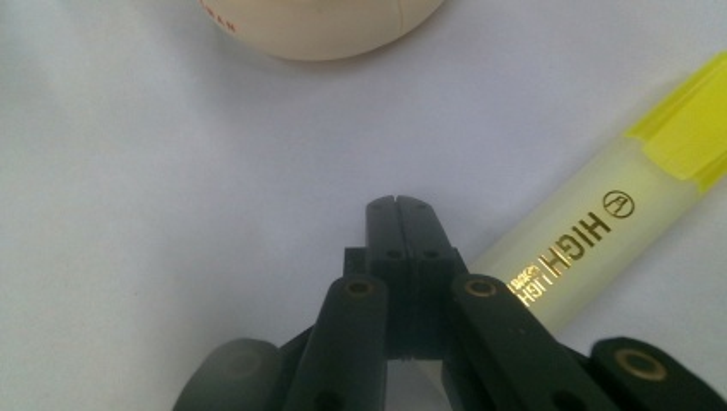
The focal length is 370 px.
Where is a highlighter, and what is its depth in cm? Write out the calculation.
Location: (588, 230)
Edge pixels: (594, 158), (659, 231)
Size in the image = sqrt((659 - 594)^2 + (231 - 158)^2) = 98 px
True size ≈ 2.6 cm
Distance = focal length * true size / size in the image = 370 * 2.6 / 98 = 9.8 cm
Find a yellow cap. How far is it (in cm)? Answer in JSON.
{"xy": [679, 131], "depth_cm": 9.9}
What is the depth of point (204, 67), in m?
0.143
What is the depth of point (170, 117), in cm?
13.9
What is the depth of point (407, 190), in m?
0.116
